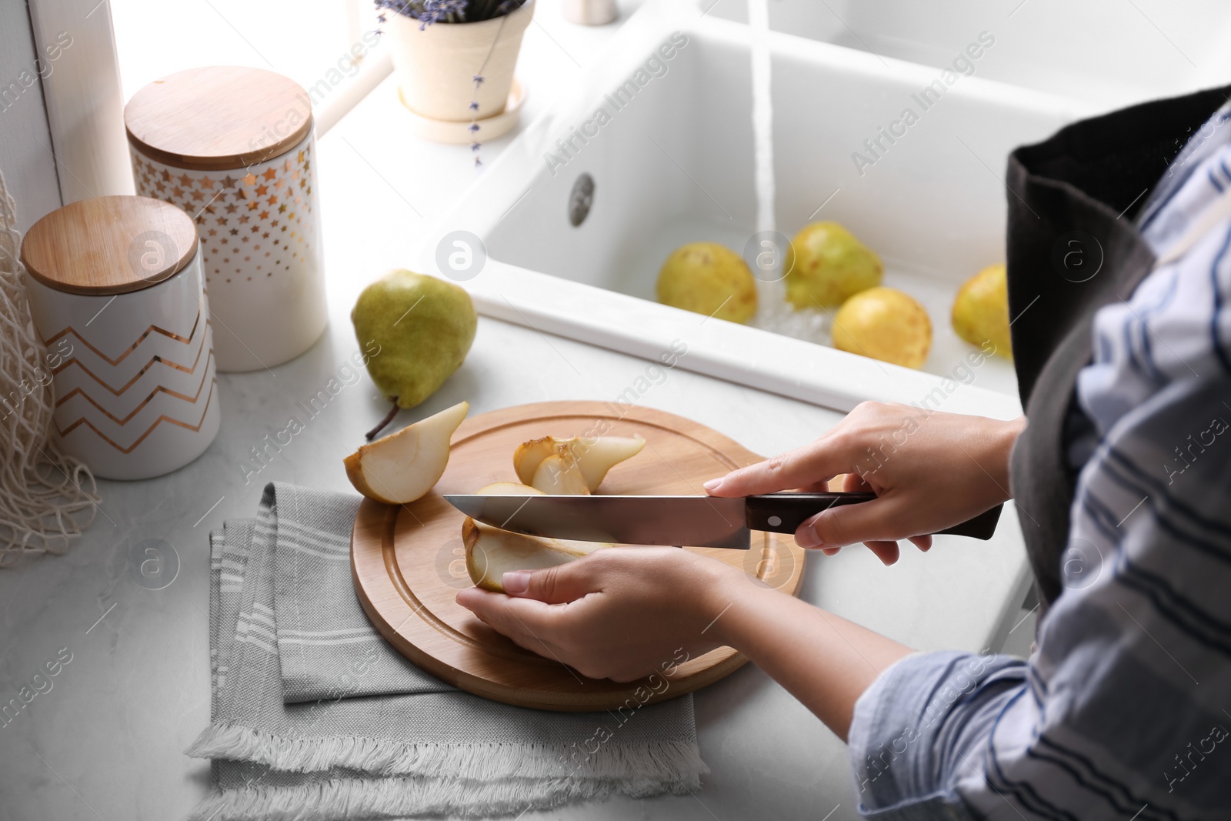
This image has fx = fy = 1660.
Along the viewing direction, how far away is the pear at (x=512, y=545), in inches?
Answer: 36.6 inches
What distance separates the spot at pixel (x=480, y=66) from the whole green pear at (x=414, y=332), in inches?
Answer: 12.2 inches
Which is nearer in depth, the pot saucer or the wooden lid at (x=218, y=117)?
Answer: The wooden lid
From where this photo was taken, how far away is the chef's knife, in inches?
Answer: 36.1 inches
